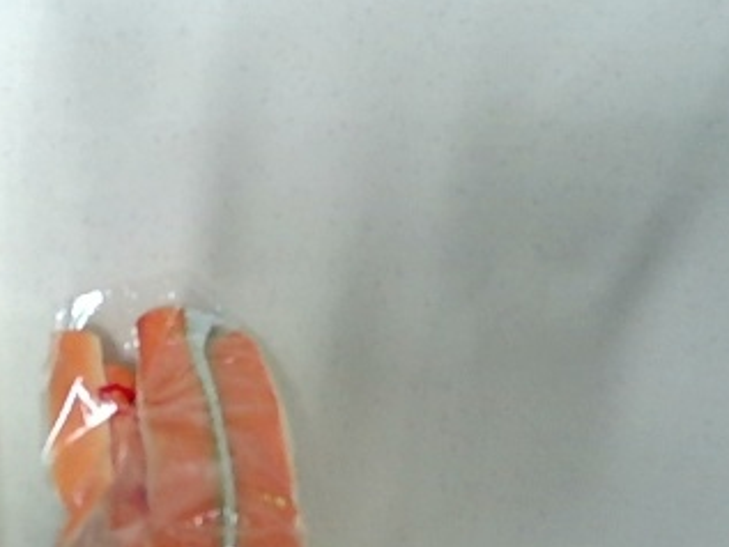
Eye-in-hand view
The direct distance between the sandwich @ (175, 515) and the tray @ (559, 217) works out to ten centimetres.
Measured point to point, point (240, 99) and point (520, 316) are seven centimetres apart.
The camera's distance to the sandwich @ (175, 515) comes out to thirteen centimetres.
The tray @ (559, 217) lies at roughly nineteen centimetres from the camera.
Point (196, 391) lies at roughly sixteen centimetres from the camera.
The 3D distance between point (649, 3) and point (612, 444) comes to nine centimetres.
Depth-wise, of point (612, 444) and point (93, 118), the nearer is point (93, 118).
Along the camera's viewing axis, point (520, 316) is nineteen centimetres out.
